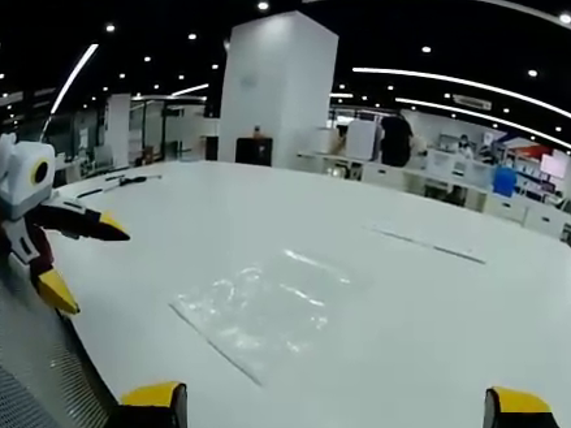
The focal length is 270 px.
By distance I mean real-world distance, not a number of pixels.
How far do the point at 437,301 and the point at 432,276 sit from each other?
0.078 m

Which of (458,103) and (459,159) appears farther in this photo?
(458,103)

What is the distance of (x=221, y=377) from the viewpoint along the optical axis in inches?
8.24

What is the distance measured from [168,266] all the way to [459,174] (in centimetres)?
252.1

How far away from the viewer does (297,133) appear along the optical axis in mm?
3080

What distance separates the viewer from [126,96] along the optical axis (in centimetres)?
525.0

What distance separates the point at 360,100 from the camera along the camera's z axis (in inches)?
219.80

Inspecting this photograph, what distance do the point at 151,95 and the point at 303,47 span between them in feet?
14.955

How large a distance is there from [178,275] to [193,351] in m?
0.162

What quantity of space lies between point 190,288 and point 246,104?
10.117 feet

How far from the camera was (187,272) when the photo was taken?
38.9 cm

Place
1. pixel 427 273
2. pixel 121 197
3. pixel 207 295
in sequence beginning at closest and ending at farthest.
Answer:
pixel 207 295
pixel 427 273
pixel 121 197

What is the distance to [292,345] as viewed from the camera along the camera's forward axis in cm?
25.4

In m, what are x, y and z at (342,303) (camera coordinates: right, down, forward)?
(0.071, 0.113, 0.329)

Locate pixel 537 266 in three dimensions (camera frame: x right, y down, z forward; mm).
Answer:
(611, 102, 459)

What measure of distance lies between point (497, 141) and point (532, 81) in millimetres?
2058

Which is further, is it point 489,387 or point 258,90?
point 258,90

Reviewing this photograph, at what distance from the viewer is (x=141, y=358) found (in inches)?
8.64

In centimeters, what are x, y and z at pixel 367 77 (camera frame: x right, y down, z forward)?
(156.5, -293.7, 514.5)

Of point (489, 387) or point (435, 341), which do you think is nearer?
point (489, 387)

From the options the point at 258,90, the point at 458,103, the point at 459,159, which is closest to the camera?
the point at 459,159

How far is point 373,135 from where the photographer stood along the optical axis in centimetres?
247.9

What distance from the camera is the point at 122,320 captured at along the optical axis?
0.888 ft
